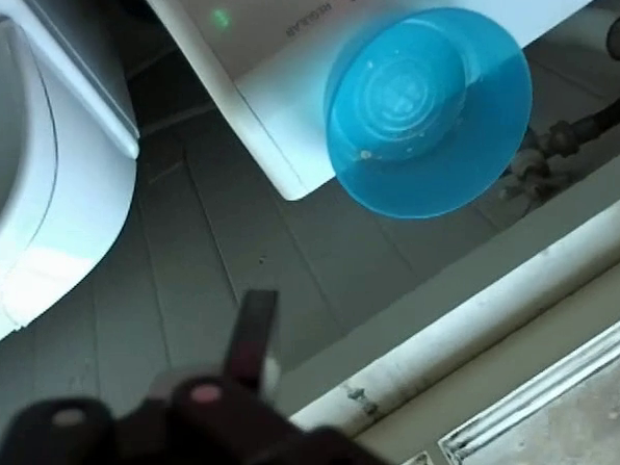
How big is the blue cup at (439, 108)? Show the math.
Actual size ≈ 12.0 cm
Edges: (332, 162), (526, 65)
Apparent size = √((526 − 332)² + (162 − 65)²) = 217 px
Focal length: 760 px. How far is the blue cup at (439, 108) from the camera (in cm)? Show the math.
Depth = focal length × actual size ÷ apparent size = 760 × 12.0 ÷ 217 = 42.0 cm
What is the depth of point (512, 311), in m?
0.57
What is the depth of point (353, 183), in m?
0.44
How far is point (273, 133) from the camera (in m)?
0.44
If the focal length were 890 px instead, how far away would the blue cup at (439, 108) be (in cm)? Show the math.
Depth = focal length × actual size ÷ apparent size = 890 × 12.0 ÷ 217 = 49.2 cm
